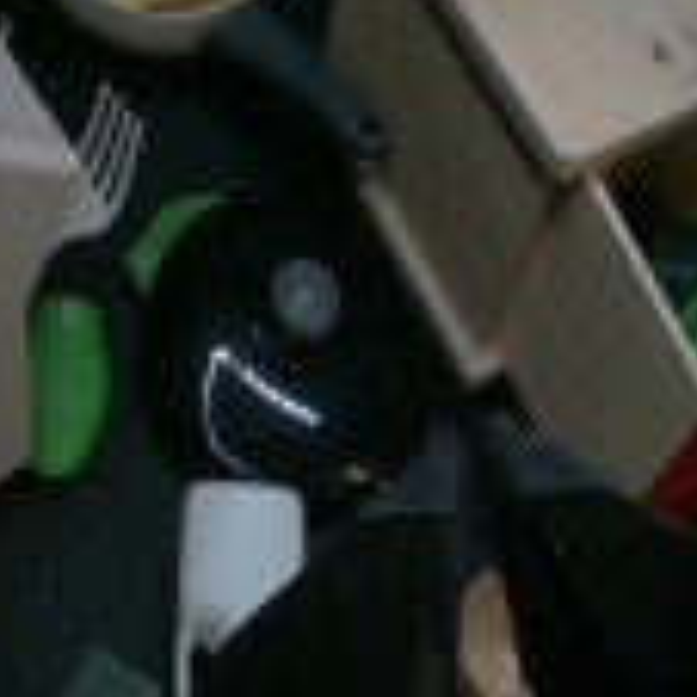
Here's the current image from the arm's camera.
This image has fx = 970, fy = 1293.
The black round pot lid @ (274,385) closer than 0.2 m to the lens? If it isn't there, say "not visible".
Nope.
